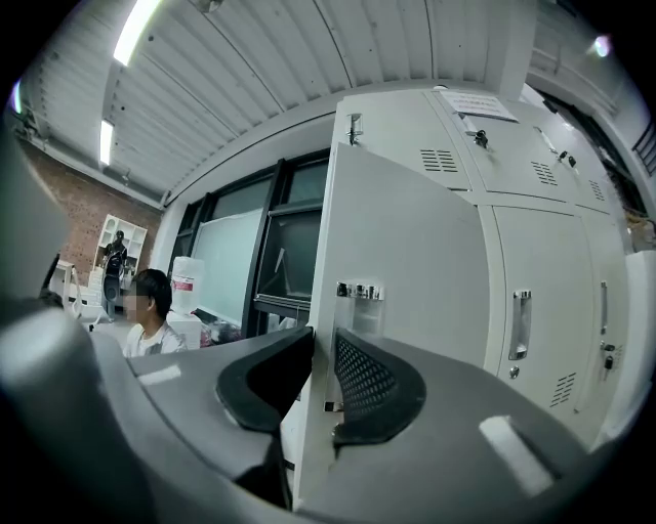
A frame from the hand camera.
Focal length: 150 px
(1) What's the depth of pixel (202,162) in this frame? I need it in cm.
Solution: 183.0 centimeters.
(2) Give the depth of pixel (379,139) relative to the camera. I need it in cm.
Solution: 29.1 centimeters.
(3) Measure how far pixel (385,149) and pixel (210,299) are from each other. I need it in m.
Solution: 2.162 meters.
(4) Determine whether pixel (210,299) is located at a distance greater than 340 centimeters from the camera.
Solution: No.
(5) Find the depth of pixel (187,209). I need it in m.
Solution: 2.465 meters.
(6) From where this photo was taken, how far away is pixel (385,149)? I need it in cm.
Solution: 27.9 centimeters.
